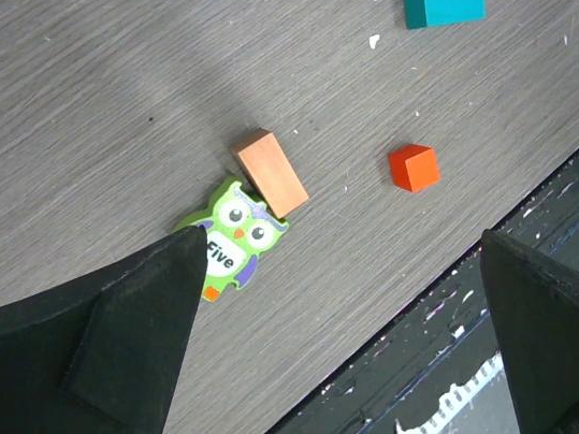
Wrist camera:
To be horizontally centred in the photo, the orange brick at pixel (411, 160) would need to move left.
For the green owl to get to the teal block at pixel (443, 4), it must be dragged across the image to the right.
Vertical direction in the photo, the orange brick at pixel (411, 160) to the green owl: down.
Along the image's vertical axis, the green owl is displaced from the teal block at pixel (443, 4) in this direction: down.
